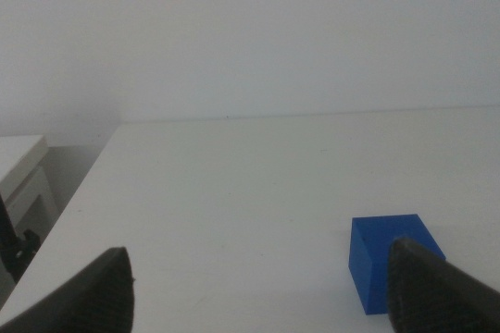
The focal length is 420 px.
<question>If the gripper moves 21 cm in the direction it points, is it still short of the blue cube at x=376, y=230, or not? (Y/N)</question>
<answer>N</answer>
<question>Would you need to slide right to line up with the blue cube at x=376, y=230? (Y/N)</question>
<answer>Y</answer>
